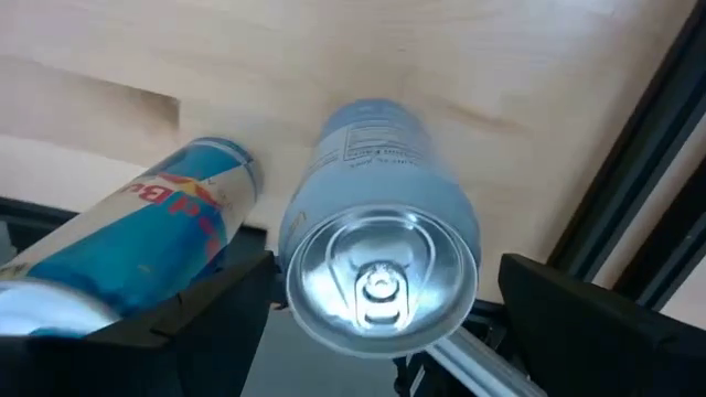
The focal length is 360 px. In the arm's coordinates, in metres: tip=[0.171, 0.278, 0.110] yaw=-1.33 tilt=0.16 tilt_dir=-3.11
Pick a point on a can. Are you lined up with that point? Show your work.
Can: pixel (381, 270)
Spot straight below the gripper: (388, 261)
Offset right in the image ≈ -0.003 m
Offset up in the image ≈ 0.001 m
Image right, in the arm's axes = (cos(yaw), sin(yaw)) = (cos(-1.33), sin(-1.33)) = (0.238, -0.971)
Image up, in the arm's axes = (-sin(yaw), cos(yaw)) = (0.971, 0.238)
Move = offset right × image right + offset up × image up = -0.003 × (0.238, -0.971) + 0.001 × (0.971, 0.238) = (0.000, 0.003) m
Target = tip + move = (0.171, 0.278) + (0.000, 0.003) = (0.171, 0.281) m
Length of the move = √(0.000² + 0.003²) = 0.003 m
Lined up (within 0.02 m)? 0.003 < 0.02, so yes
